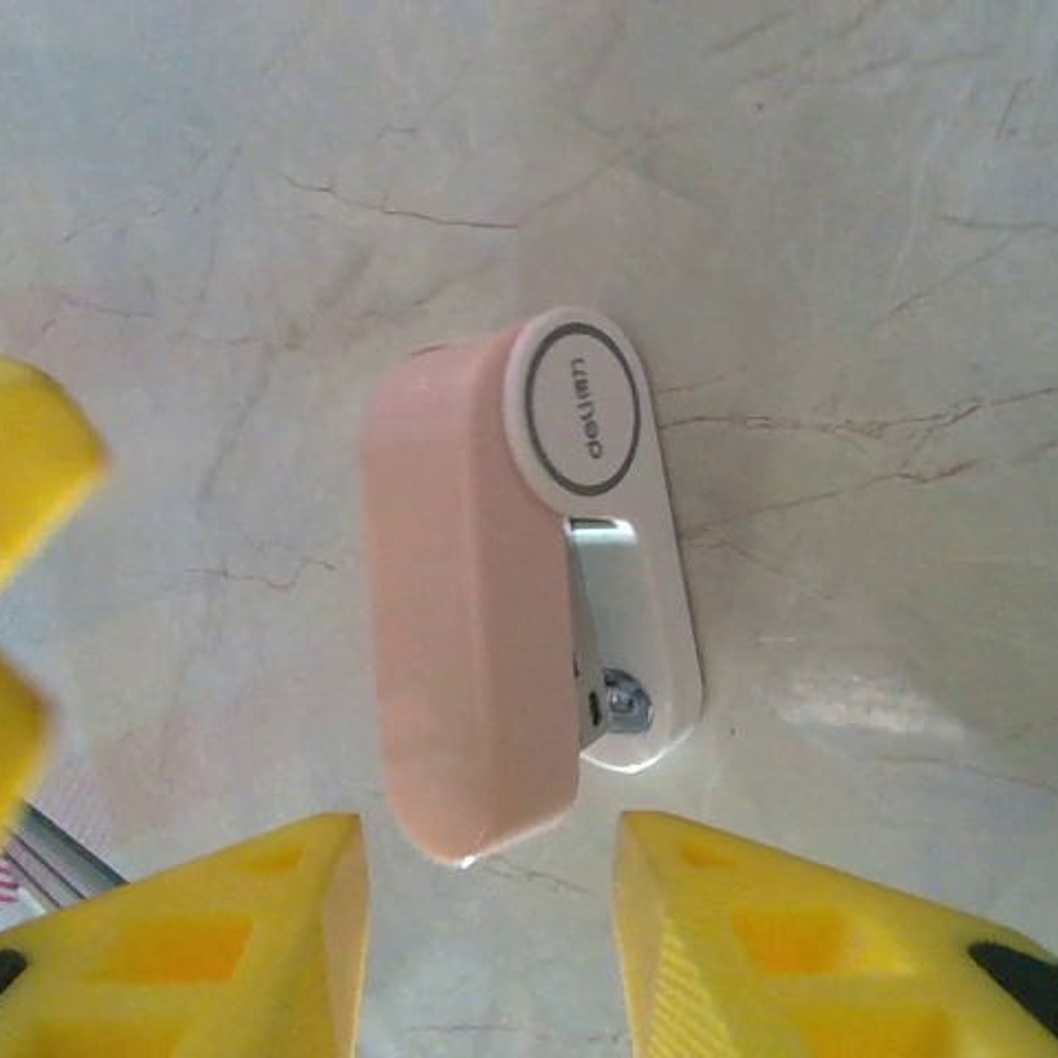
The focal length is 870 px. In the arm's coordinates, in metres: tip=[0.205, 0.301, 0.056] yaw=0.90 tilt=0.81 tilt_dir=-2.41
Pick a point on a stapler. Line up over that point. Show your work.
Stapler: pixel (494, 596)
Where the gripper would land: (559, 809)
Error right in the image ≈ -0.009 m
Error up in the image ≈ 0.025 m
Image right, in the arm's axes = (cos(yaw), sin(yaw)) = (cos(0.90), sin(0.90)) = (0.622, 0.783)
Image up, in the arm's axes = (-sin(yaw), cos(yaw)) = (-0.783, 0.622)
Move = error right × image right + error up × image up = -0.009 × (0.622, 0.783) + 0.025 × (-0.783, 0.622) = (-0.025, 0.009) m
Goal = tip + move = (0.205, 0.301) + (-0.025, 0.009) = (0.180, 0.310) m
Length of the move = √((-0.025)² + 0.009²) = 0.027 m
Lined up before the move (within 0.02 m)? 0.027 ≥ 0.02, so no
